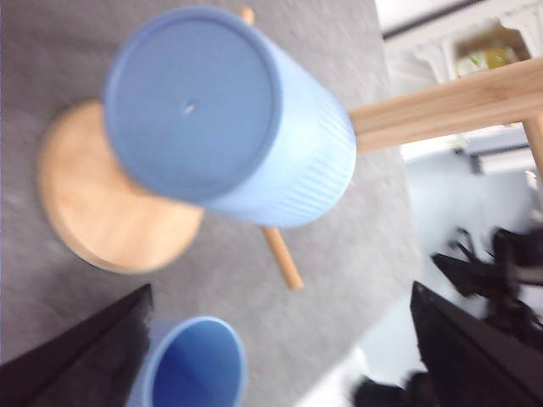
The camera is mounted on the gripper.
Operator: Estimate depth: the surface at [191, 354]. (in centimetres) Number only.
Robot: 31.8
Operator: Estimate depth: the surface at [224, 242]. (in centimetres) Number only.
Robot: 43.9
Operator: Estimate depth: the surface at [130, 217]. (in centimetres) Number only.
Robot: 33.9
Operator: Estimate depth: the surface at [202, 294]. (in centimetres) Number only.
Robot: 40.4
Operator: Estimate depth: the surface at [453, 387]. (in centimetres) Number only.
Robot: 9.5
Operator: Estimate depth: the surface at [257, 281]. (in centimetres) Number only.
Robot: 47.2
